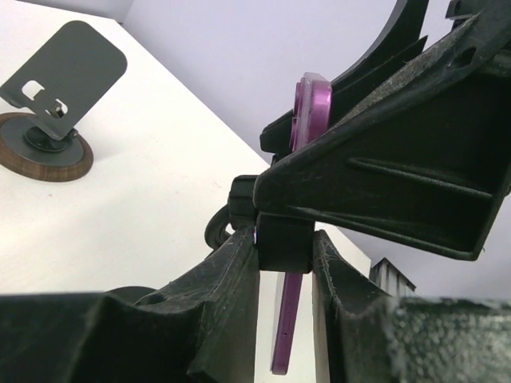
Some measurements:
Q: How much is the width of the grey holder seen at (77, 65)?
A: 9cm
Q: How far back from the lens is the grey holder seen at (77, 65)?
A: 31cm
